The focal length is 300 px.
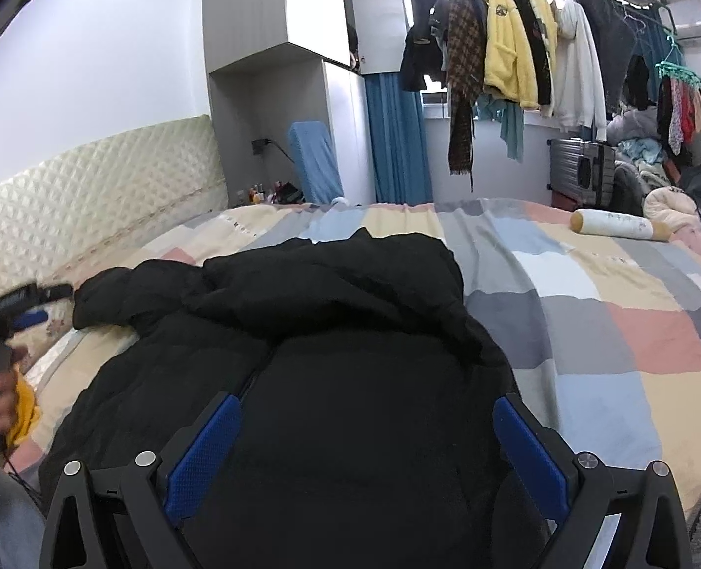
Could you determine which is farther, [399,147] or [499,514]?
[399,147]

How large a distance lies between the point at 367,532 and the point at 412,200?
7.368ft

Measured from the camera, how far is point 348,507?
16.7 cm

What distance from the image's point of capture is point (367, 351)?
0.322m

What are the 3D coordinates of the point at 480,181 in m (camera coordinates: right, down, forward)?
(0.973, -0.801, 2.065)

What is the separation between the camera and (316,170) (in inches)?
50.05

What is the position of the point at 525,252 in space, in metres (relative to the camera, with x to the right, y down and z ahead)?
(0.371, -0.075, 0.569)

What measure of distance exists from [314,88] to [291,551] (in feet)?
5.526

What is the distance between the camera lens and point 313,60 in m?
1.235

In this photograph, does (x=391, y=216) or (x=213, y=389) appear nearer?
(x=213, y=389)

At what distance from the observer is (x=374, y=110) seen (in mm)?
1931

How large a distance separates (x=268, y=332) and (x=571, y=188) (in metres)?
2.012

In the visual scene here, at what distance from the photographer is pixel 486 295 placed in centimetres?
45.1

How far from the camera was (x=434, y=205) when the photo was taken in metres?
0.921

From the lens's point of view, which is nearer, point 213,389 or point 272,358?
point 213,389

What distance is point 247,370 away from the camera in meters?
0.320

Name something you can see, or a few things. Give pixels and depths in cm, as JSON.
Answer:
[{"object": "black padded jacket", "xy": [357, 353], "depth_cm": 32.2}, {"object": "patchwork bed cover", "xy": [613, 334], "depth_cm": 31.3}]

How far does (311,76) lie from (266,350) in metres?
1.492
